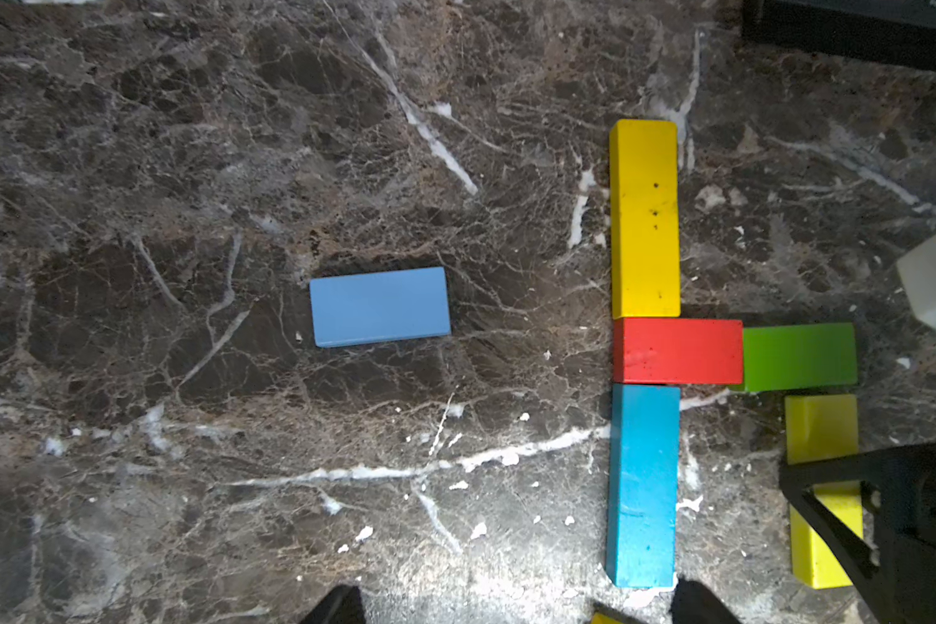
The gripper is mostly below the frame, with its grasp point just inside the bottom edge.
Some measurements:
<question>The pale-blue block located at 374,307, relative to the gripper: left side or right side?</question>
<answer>left</answer>
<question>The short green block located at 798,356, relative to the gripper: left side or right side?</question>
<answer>right</answer>
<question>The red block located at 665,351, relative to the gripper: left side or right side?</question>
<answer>right</answer>
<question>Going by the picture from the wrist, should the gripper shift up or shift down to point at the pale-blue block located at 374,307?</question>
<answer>up</answer>
